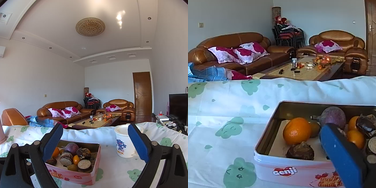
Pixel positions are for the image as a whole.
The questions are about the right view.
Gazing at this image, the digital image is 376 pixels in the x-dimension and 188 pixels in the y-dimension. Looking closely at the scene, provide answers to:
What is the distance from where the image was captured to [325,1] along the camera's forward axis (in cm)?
367.9

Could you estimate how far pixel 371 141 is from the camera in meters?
0.206

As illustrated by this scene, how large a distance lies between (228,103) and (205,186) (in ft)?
0.651

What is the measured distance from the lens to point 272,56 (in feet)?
9.917

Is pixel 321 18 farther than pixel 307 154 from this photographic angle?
Yes

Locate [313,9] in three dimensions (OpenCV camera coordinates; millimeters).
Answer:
(928, -2180, 3889)

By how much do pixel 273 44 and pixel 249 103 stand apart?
4.098 meters

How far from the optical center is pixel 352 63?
297.3 cm

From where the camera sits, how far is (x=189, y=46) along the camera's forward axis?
236.7cm

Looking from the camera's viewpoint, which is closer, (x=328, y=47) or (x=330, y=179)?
(x=330, y=179)

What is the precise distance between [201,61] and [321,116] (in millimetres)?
2389

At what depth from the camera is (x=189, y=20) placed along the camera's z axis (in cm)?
223.3

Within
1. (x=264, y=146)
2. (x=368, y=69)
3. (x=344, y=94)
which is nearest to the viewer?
(x=264, y=146)

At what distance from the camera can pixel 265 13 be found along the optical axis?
401.2 centimetres

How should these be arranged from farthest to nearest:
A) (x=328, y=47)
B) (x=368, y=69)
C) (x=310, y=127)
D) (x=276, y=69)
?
(x=368, y=69) > (x=328, y=47) > (x=276, y=69) > (x=310, y=127)

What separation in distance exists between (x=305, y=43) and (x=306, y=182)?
14.400 ft

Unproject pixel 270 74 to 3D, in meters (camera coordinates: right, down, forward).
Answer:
(-0.121, -0.210, 1.747)

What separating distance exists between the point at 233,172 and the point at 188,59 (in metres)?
2.623

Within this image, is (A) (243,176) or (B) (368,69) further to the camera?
(B) (368,69)

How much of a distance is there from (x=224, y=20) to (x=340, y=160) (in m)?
3.398

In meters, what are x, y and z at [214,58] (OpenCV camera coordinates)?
(-1.018, -0.532, 2.303)

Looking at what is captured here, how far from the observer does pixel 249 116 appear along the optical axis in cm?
33.5

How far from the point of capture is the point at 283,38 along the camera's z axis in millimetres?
3923
